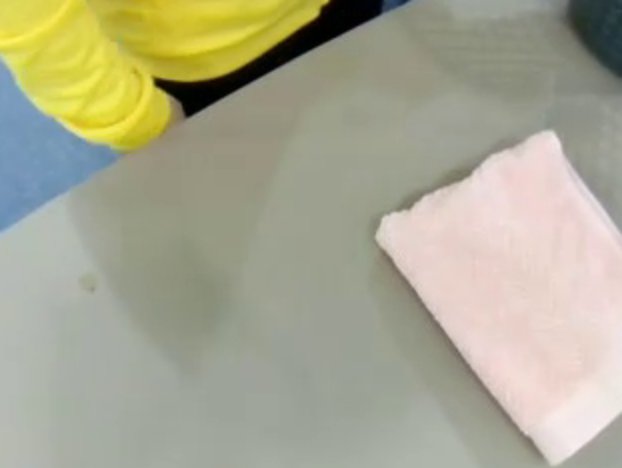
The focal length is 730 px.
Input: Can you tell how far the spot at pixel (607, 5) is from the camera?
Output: ~0.702 meters.
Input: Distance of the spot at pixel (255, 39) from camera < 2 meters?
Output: Yes.
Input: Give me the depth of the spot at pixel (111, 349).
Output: ~0.655 meters.
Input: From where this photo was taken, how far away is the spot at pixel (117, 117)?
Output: ~0.671 meters.
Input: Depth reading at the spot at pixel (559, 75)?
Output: ~0.781 meters.
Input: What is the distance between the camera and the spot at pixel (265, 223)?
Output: ~0.705 meters.
